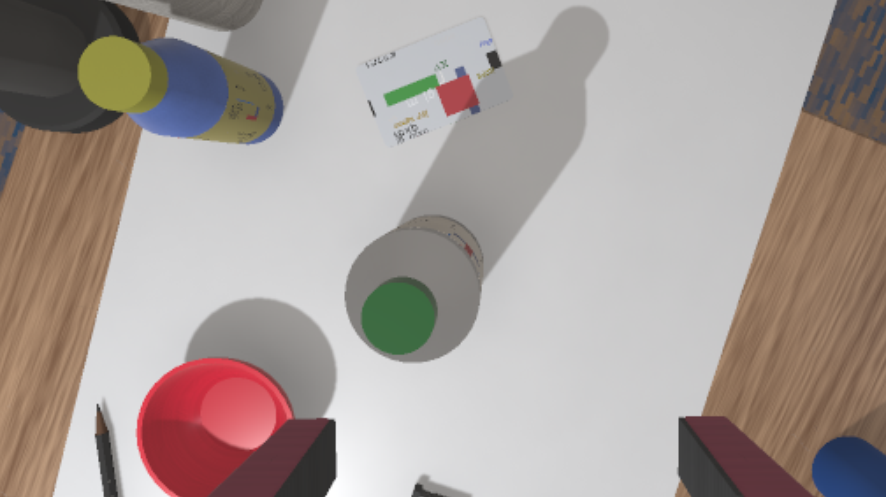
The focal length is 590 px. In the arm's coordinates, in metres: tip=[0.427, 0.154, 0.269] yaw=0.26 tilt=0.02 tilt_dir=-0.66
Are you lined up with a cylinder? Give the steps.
Cylinder: pixel (871, 480)
Spot straight below the gripper: (498, 259)
Gap right in the picture ≈ 0.213 m
Gap up in the picture ≈ -0.123 m
Picture right, in the arm's axes = (cos(yaw), sin(yaw)) = (cos(0.26), sin(0.26)) = (0.966, 0.257)
Picture up, in the arm's axes = (-sin(yaw), cos(yaw)) = (-0.257, 0.966)
Move = gap right * picture right + gap up * picture up = 0.213 * (0.966, 0.257) + (-0.123) * (-0.257, 0.966) = (0.237, -0.064) m
Goal = tip + move = (0.427, 0.154) + (0.237, -0.064) = (0.664, 0.090) m
Length of the move = sqrt(0.237^2 + (-0.064)^2) = 0.245 m
Lined up (within 0.02 m)? 0.245 >= 0.02, so no
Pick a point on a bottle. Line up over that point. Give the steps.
Bottle: pixel (413, 287)
Spot straight below the gripper: (498, 259)
Gap right in the picture ≈ -0.035 m
Gap up in the picture ≈ 0.009 m (as if seen from straight overhead; perspective puts the point's pixel below the landing spot)
Picture right, in the arm's axes = (cos(yaw), sin(yaw)) = (cos(0.26), sin(0.26)) = (0.966, 0.257)
Picture up, in the arm's axes = (-sin(yaw), cos(yaw)) = (-0.257, 0.966)
Move = gap right * picture right + gap up * picture up = -0.035 * (0.966, 0.257) + 0.009 * (-0.257, 0.966) = (-0.036, 0.000) m
Goal = tip + move = (0.427, 0.154) + (-0.036, 0.000) = (0.391, 0.154) m
Length of the move = sqrt((-0.036)^2 + 0.000^2) = 0.036 m
Lined up before moving (within 0.02 m)? 0.036 >= 0.02, so no
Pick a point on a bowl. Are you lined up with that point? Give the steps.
Bowl: pixel (206, 424)
Spot straight below the gripper: (498, 259)
Gap right in the picture ≈ -0.190 m
Gap up in the picture ≈ -0.106 m
Picture right, in the arm's axes = (cos(yaw), sin(yaw)) = (cos(0.26), sin(0.26)) = (0.966, 0.257)
Picture up, in the arm's axes = (-sin(yaw), cos(yaw)) = (-0.257, 0.966)
Move = gap right * picture right + gap up * picture up = -0.190 * (0.966, 0.257) + (-0.106) * (-0.257, 0.966) = (-0.156, -0.151) m
Goal = tip + move = (0.427, 0.154) + (-0.156, -0.151) = (0.271, 0.003) m
Length of the move = sqrt((-0.156)^2 + (-0.151)^2) = 0.217 m
Lined up (within 0.02 m)? 0.217 >= 0.02, so no
